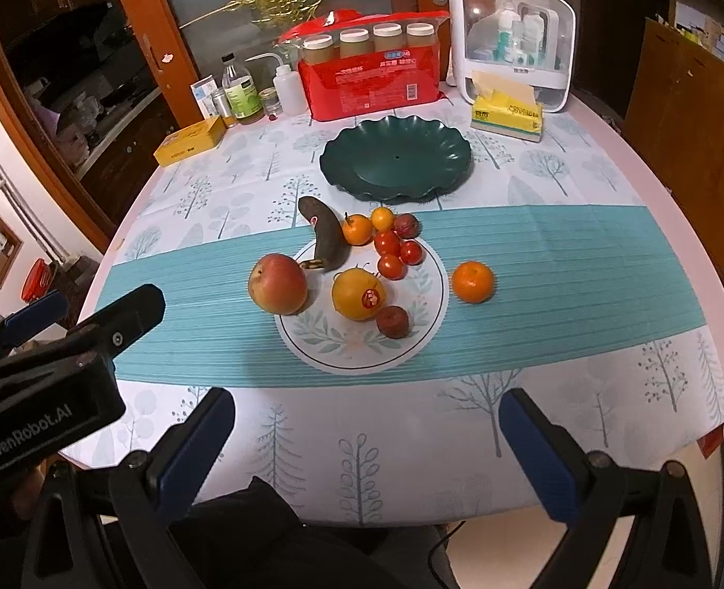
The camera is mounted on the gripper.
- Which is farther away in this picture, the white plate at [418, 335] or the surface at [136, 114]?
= surface at [136, 114]
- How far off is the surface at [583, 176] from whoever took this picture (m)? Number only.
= 0.424
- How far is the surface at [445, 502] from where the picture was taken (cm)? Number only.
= 23.5
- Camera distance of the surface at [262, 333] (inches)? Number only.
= 14.2
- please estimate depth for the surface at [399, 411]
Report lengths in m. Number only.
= 0.290
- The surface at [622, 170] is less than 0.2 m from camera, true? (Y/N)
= N
